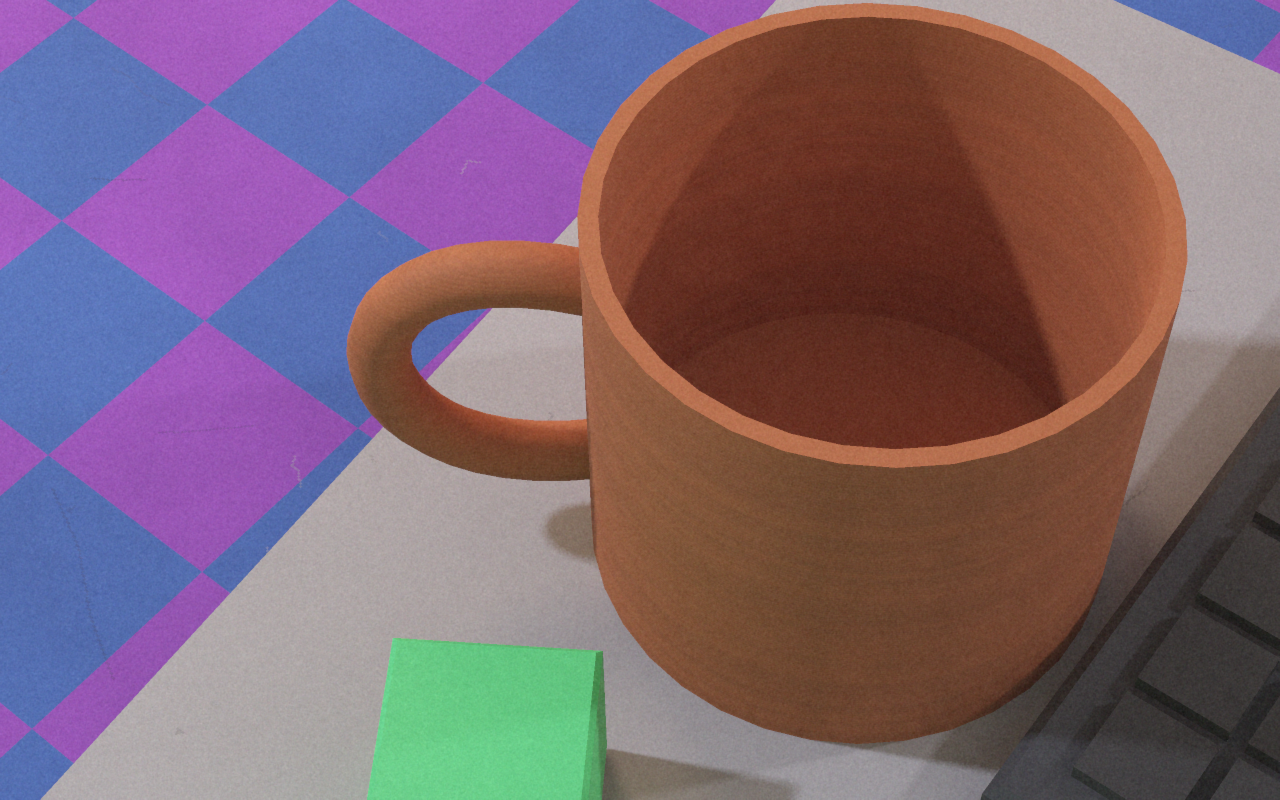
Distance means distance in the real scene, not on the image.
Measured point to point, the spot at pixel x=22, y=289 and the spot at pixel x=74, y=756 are 9.8 centimetres apart.
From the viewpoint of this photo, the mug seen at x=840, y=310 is 41.9 centimetres away.
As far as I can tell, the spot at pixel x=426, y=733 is 33.9 centimetres from the camera.
